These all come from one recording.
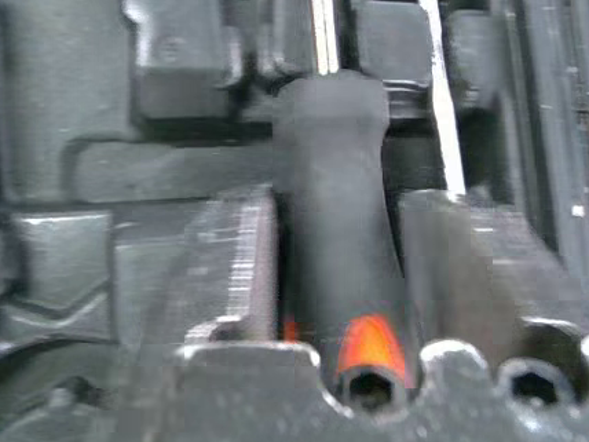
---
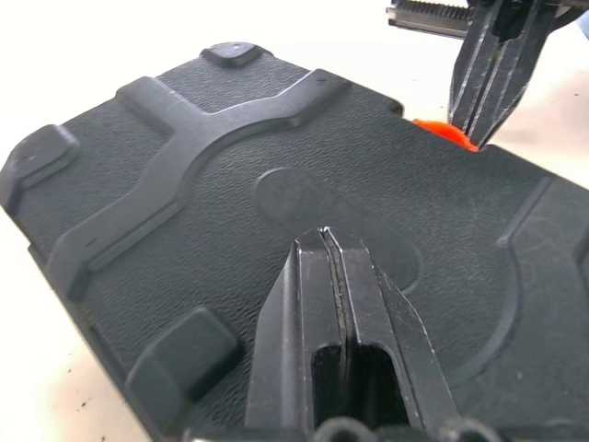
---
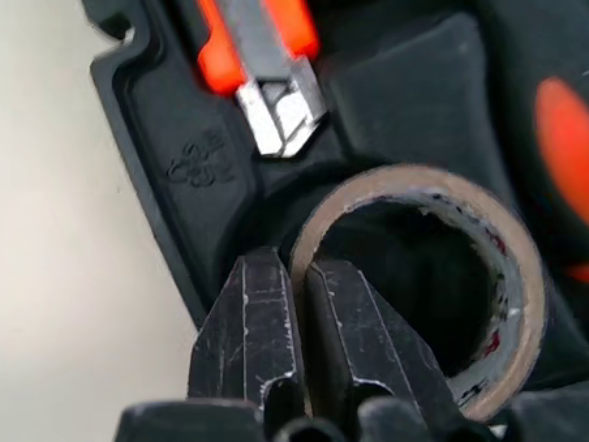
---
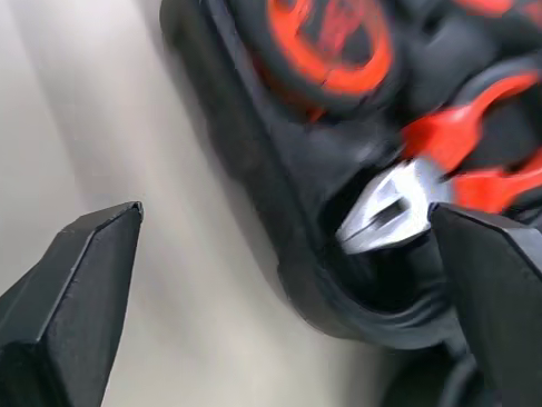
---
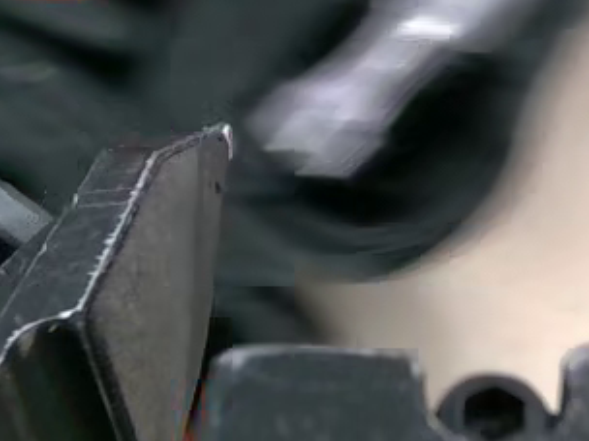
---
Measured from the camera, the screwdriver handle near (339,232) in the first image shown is 0.091 metres away.
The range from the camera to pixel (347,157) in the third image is 0.123 metres.
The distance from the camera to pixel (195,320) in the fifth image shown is 0.089 metres.
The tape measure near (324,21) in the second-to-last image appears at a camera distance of 0.137 metres.
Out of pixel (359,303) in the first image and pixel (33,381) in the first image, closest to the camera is pixel (359,303) in the first image.
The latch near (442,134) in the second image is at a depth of 0.145 metres.
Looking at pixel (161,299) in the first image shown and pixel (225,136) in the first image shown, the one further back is pixel (225,136) in the first image shown.
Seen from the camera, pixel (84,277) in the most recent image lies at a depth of 0.066 metres.
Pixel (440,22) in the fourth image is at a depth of 0.170 metres.
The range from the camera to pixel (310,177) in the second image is 0.134 metres.
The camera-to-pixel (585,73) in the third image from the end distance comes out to 0.113 metres.
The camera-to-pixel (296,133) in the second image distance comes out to 0.148 metres.
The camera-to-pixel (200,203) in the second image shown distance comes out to 0.128 metres.
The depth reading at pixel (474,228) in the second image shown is 0.115 metres.
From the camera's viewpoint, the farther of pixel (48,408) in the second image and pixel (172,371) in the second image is pixel (48,408) in the second image.
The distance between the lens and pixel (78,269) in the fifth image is 0.067 metres.
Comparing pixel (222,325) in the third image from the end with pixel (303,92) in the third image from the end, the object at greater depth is pixel (303,92) in the third image from the end.
